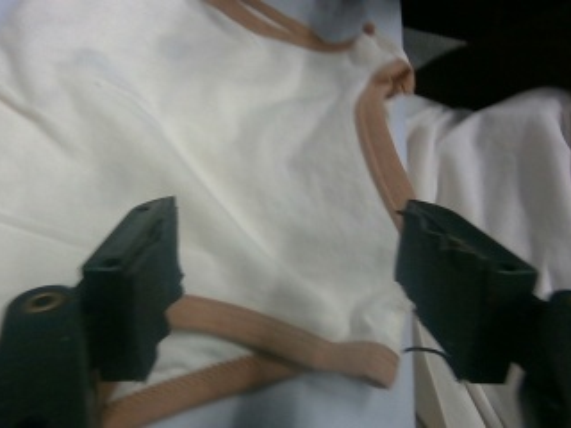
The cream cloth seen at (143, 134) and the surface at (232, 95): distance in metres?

0.056

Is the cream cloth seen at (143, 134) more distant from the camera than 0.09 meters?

yes

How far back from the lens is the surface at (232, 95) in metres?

0.210

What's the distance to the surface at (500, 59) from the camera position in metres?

0.310

